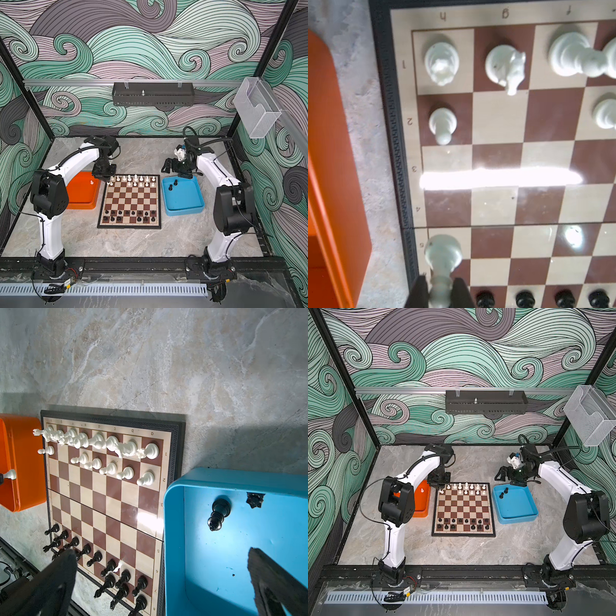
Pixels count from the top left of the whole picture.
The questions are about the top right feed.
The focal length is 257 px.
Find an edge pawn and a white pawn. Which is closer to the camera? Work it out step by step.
Edge pawn: pixel (442, 124), depth ~ 14.0 cm
White pawn: pixel (442, 260), depth ~ 10.1 cm
Depths: 10.1 < 14.0
Closer: white pawn
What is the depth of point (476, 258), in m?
0.199
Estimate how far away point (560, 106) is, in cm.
14.7
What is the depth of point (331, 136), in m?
0.144
